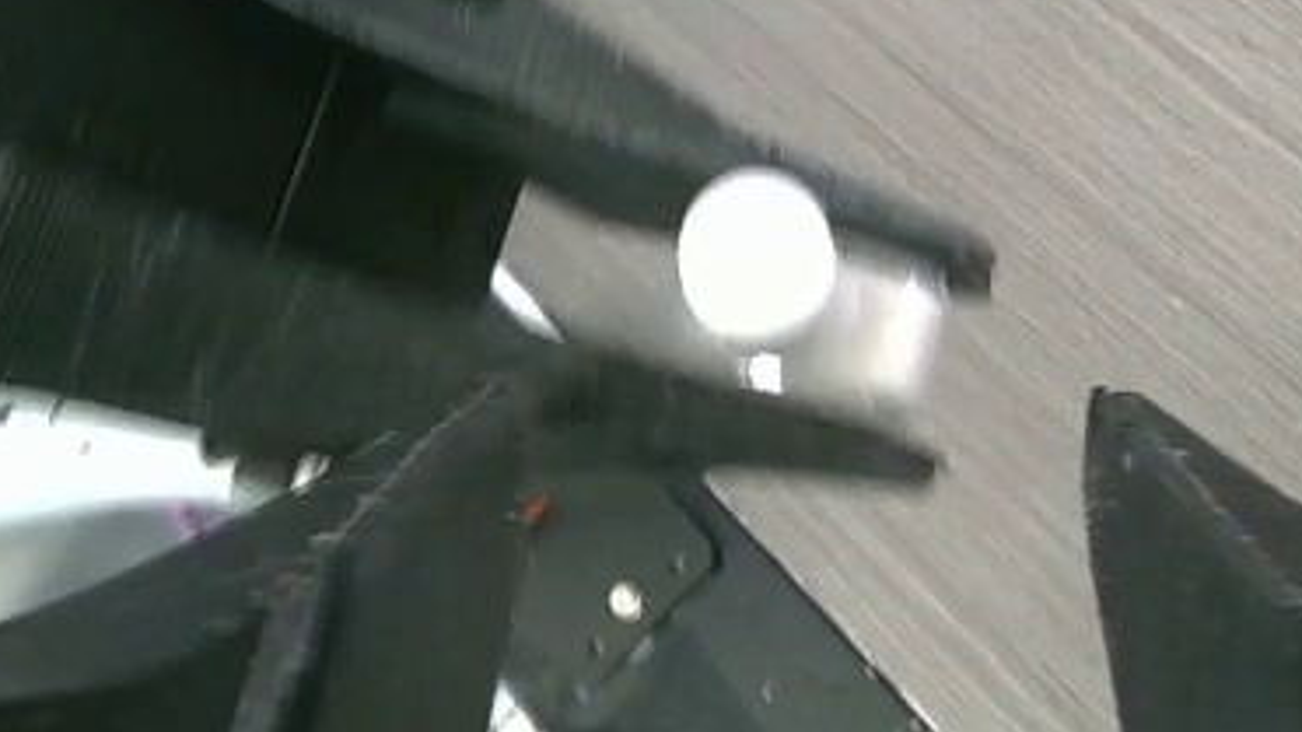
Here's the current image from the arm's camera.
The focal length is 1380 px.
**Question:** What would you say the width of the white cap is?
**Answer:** Roughly 1.6cm

